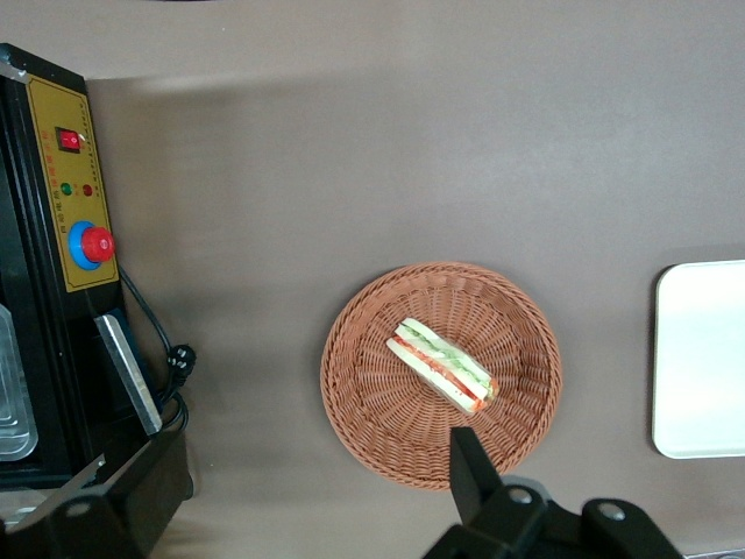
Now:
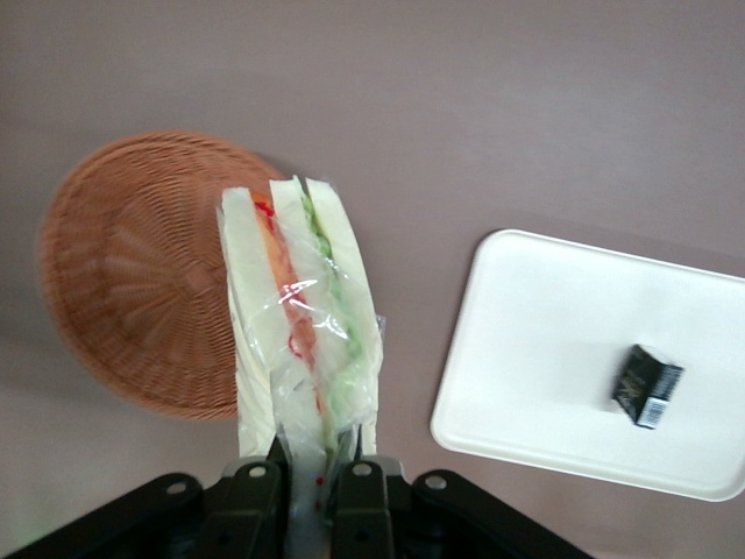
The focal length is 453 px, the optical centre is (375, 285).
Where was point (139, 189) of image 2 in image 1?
[377, 313]
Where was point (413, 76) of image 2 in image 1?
[574, 171]
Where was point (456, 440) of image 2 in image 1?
[679, 450]
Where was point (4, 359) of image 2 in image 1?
[279, 479]
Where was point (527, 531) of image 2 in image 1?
on the gripper
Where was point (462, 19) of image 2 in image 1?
[602, 120]
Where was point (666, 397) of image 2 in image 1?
out of view
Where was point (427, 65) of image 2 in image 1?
[583, 160]
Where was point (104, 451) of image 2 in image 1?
[372, 539]
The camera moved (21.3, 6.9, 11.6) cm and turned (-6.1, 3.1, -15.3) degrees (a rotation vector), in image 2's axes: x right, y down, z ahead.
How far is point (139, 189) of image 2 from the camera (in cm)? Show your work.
Match in image 1: (377, 313)
Lens distortion: small
Without the rotation = (377, 313) rotated by (6.1, -3.1, 15.3) degrees = (352, 262)
Disparity in x = 352 - 139 = 213 px
Pixels from centre = 352 - 375 = -23 px
Depth = (focal length * move right - pixels from centre * move ahead) / disparity = (453 * 21.3 - (-23) * 11.6) / 213 = (9648.9 - (-266.8)) / 213 = 9915.7 / 213 = 46.6 cm
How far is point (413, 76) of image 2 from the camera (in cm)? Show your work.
Match in image 1: (574, 171)
Lens distortion: small
Without the rotation = (574, 171) rotated by (6.1, -3.1, 15.3) degrees = (580, 176)
Disparity in x = 580 - 413 = 167 px
Pixels from centre = 580 - 375 = 205 px
Depth = (focal length * move right - pixels from centre * move ahead) / disparity = (453 * 21.3 - 205 * 11.6) / 167 = (9648.9 - 2378) / 167 = 7270.9 / 167 = 43.5 cm
